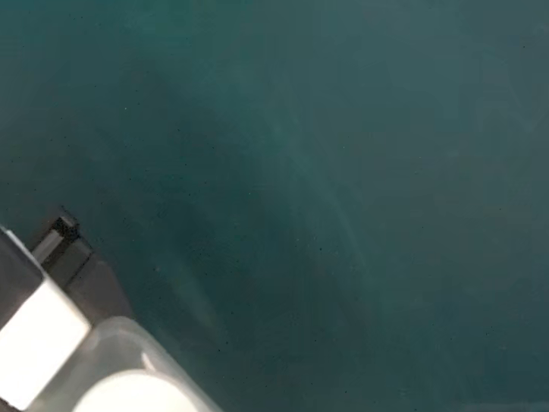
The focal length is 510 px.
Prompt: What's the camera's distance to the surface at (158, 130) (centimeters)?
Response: Around 35 cm.

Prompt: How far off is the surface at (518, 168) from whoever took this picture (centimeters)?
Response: About 37 cm.

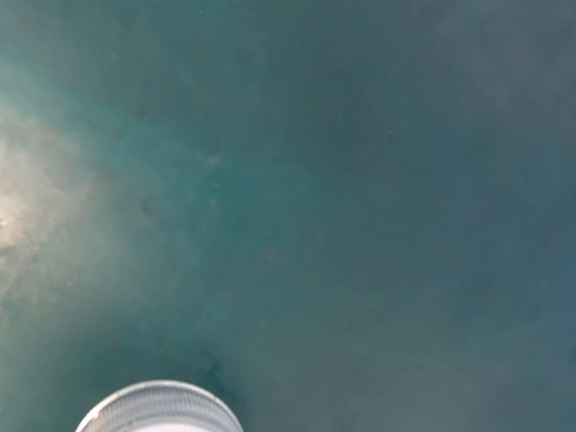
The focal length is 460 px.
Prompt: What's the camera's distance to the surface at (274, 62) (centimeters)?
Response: Around 9 cm.

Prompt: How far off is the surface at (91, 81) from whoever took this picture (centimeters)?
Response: About 8 cm.

